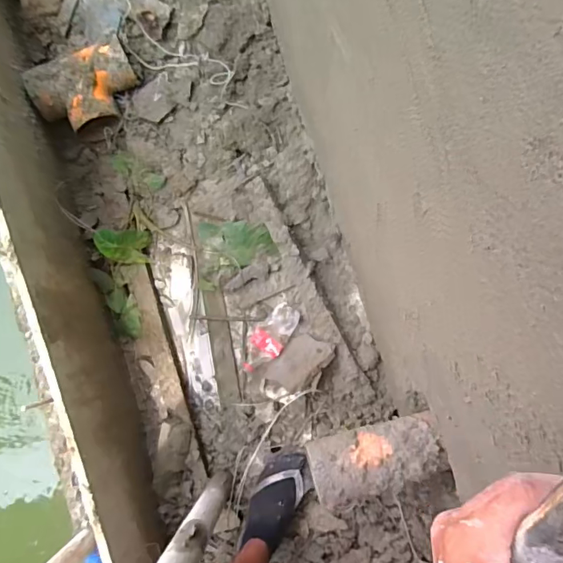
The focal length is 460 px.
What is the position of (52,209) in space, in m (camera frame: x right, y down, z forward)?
(-0.491, -0.154, 0.973)

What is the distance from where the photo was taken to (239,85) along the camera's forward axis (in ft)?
3.701

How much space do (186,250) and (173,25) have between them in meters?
0.556

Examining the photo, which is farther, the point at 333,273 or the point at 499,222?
the point at 333,273

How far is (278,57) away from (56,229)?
2.166ft

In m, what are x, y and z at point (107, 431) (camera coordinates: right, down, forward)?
(-0.326, 0.283, 0.834)

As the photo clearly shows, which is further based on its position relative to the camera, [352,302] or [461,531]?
[352,302]

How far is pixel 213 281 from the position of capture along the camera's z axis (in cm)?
109.6

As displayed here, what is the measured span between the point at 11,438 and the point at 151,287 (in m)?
0.588

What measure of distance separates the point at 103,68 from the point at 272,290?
0.641 meters

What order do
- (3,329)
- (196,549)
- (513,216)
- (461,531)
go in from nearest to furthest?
1. (461,531)
2. (513,216)
3. (196,549)
4. (3,329)

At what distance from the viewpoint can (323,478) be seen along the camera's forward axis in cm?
78.7

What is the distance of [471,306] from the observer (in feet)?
1.478

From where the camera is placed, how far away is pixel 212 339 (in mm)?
1089

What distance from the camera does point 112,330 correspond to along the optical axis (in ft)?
3.544

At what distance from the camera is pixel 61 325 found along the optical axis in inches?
31.66

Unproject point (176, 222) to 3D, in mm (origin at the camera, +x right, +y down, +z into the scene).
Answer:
(-263, -145, 1140)

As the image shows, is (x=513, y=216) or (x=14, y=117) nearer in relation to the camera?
(x=513, y=216)

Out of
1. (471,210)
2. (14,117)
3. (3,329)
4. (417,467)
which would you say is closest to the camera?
(471,210)

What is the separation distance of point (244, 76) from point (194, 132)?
17.7cm

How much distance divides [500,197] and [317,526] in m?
0.849

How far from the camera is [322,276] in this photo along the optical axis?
1121mm

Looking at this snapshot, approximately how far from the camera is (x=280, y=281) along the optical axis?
111.7 cm
